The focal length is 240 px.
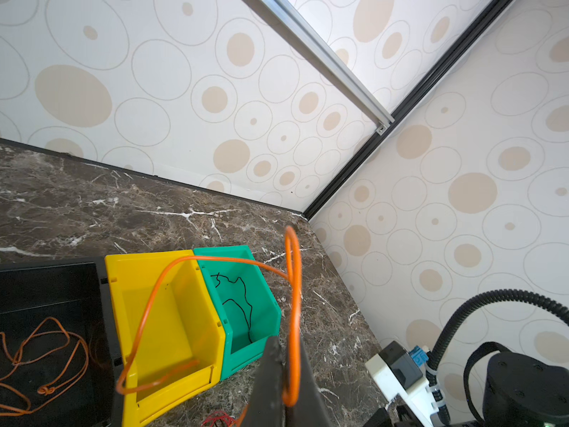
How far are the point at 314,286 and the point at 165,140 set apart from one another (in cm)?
52.1

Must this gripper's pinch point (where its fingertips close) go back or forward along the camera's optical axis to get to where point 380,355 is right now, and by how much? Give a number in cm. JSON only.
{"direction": "forward", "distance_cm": 17.4}

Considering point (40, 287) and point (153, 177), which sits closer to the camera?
point (40, 287)

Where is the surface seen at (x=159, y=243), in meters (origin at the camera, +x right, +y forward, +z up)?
(-0.240, 0.454, -0.054)

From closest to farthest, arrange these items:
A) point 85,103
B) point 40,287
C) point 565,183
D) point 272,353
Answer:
point 272,353
point 40,287
point 85,103
point 565,183

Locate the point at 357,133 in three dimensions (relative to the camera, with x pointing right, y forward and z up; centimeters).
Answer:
(24.4, 81.0, 25.1)

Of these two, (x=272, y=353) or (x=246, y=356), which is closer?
(x=272, y=353)

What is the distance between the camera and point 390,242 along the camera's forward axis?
77.8 centimetres

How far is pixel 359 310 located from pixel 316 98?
596mm

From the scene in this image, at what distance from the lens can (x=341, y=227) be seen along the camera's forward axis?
0.906 meters

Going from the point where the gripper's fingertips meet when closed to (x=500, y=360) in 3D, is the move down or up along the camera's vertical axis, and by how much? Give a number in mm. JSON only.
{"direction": "down", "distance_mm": 85}

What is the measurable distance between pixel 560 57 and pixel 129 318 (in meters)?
1.017

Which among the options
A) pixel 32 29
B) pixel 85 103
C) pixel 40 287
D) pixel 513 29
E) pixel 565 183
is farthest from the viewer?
pixel 513 29

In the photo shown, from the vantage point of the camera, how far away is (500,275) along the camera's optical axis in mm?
589

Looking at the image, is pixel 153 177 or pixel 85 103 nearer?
pixel 85 103

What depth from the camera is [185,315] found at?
37.8cm

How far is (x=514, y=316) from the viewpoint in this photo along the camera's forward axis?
564mm

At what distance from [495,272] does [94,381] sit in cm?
80.9

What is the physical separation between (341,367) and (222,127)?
59.8 centimetres

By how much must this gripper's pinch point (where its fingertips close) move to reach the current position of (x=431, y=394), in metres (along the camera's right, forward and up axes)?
(0.157, 0.161, -0.129)

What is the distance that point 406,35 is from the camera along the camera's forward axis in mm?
619

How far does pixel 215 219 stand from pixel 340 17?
0.512 meters

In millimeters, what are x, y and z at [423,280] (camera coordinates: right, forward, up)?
(404, 701, -184)

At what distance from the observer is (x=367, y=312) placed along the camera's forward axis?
0.802 metres

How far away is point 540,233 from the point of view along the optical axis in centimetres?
55.2

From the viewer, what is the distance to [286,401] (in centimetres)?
6.5

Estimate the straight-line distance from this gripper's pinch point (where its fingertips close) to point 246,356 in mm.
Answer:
325
